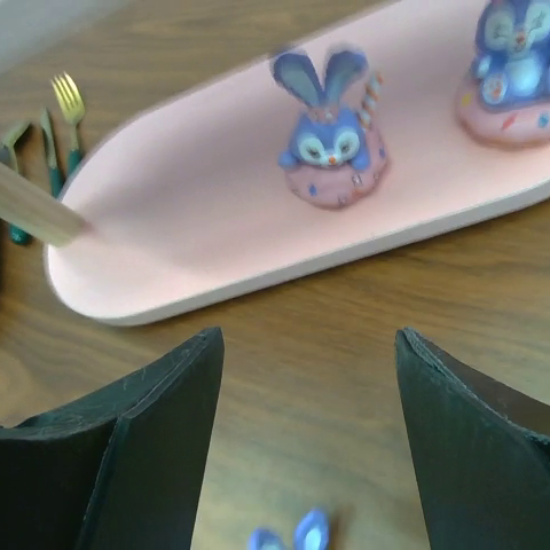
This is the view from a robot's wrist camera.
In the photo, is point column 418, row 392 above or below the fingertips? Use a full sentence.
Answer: Point column 418, row 392 appears below the fingertips in the photo.
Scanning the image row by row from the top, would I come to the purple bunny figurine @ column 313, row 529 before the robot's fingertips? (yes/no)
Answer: No.
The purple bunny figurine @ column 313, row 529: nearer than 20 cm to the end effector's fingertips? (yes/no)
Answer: Yes
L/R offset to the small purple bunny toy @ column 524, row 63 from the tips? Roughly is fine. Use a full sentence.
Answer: Centering the tool tip on the small purple bunny toy @ column 524, row 63 calls for a sideways translation of 10 cm right.
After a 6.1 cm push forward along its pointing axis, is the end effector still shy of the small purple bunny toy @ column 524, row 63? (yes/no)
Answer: Yes
